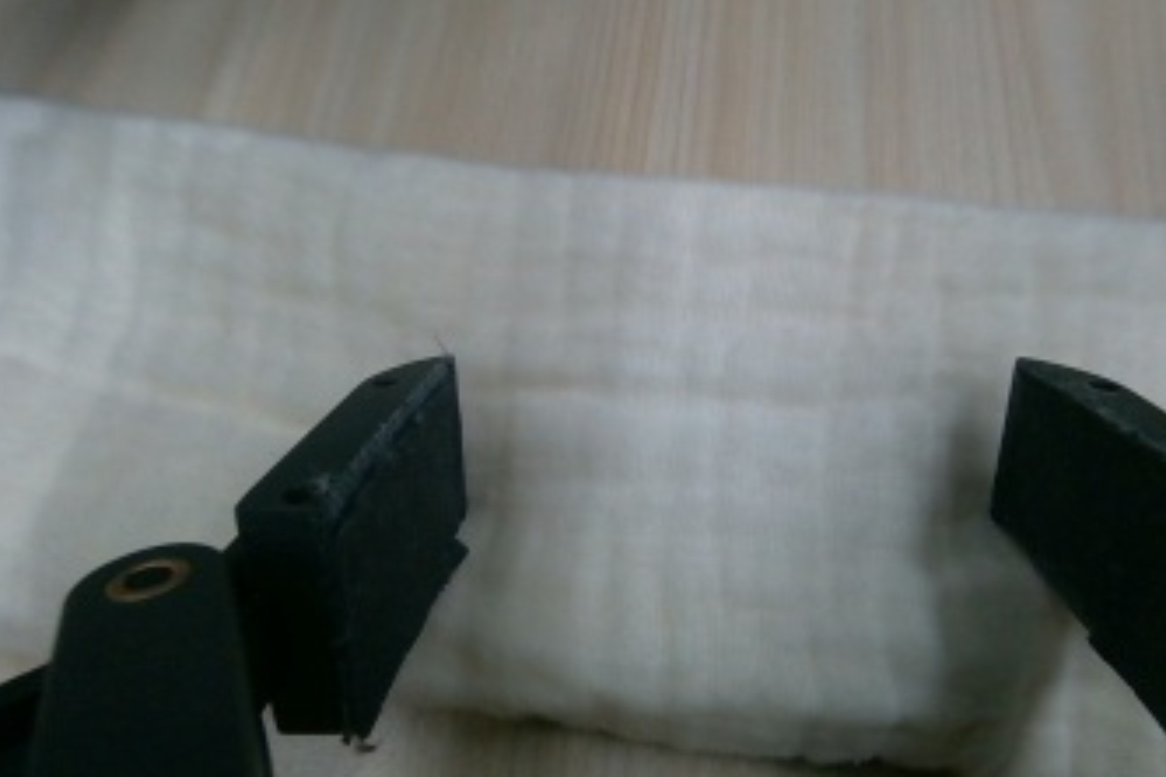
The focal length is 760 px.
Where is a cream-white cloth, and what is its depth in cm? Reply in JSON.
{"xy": [744, 589], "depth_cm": 10.6}
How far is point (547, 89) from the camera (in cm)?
14.0
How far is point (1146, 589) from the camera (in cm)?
7.2
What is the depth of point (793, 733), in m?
0.099
